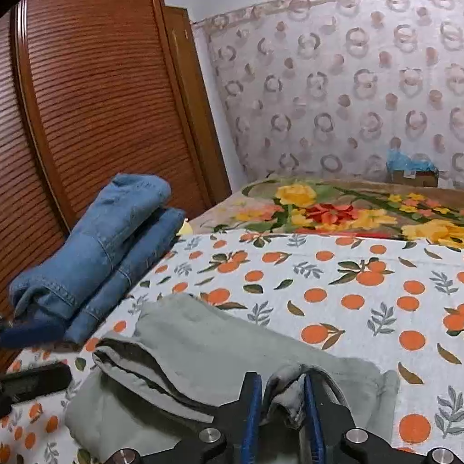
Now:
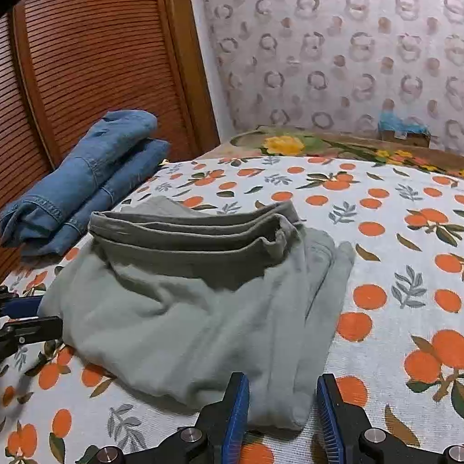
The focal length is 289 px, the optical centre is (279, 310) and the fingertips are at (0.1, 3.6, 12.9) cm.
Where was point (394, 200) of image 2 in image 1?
[431, 296]
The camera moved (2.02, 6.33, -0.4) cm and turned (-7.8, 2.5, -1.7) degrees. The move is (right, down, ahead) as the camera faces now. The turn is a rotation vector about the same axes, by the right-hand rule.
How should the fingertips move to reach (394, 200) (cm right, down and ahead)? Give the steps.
Same point in image 1: (431, 296)
Lens distortion: too large to triangulate
Depth: about 24.7 cm
Right of the camera: about 11.0 cm
Down from the camera: about -10.6 cm
Offset = (right, down, depth) - fingertips = (11.0, -10.6, 24.7) - (0.1, 3.6, 12.9) = (10.9, -14.2, 11.8) cm
Is that point where the fingertips would close? no
